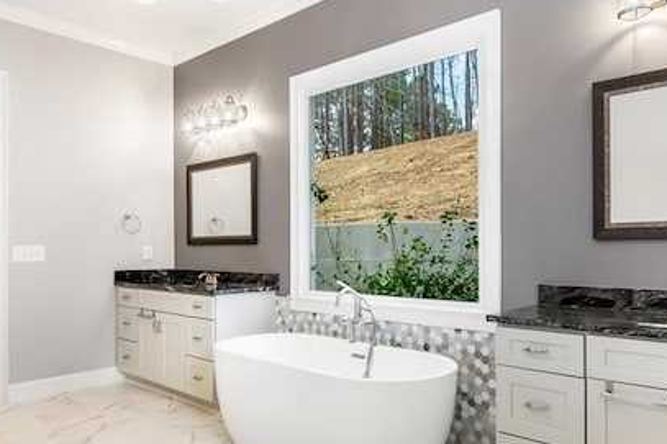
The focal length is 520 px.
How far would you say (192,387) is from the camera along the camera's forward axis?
142 inches

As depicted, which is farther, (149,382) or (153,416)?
(149,382)

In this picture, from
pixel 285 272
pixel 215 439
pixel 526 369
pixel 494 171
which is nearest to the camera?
pixel 526 369

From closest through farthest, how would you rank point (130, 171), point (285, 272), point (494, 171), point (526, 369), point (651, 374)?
point (651, 374)
point (526, 369)
point (494, 171)
point (285, 272)
point (130, 171)

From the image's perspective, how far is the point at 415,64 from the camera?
122 inches

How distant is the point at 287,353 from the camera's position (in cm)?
324

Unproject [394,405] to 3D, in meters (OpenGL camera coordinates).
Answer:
(0.26, -0.77, -2.12)

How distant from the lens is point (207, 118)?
4264 millimetres

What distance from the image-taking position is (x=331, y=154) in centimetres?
363

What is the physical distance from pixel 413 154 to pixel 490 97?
66 cm

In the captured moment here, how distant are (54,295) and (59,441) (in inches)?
53.9

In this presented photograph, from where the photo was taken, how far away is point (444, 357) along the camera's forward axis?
8.14ft

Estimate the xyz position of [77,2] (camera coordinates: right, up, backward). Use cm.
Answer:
(-176, 152, -388)

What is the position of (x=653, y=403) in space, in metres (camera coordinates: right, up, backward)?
(1.07, -0.61, -1.62)

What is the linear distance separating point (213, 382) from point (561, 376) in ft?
7.71

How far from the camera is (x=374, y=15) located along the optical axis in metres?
3.21

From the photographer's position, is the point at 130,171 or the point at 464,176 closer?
the point at 464,176

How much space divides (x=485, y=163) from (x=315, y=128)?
147cm

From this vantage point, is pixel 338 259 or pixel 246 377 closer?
pixel 246 377

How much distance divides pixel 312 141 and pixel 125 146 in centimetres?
180

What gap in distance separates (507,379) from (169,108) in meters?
3.91

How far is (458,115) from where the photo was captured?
115 inches

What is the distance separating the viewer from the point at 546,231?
7.74 feet
